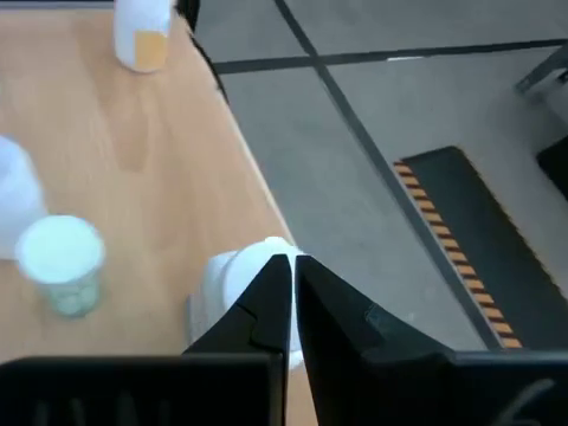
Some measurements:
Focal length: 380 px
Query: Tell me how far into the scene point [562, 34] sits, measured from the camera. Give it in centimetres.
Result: about 319.9 cm
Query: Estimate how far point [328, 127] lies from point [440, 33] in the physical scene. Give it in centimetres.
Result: about 135.4 cm
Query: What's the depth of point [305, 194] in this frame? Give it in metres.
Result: about 1.525 m
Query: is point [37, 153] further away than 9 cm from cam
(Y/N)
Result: Y
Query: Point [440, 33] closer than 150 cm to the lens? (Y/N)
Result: N
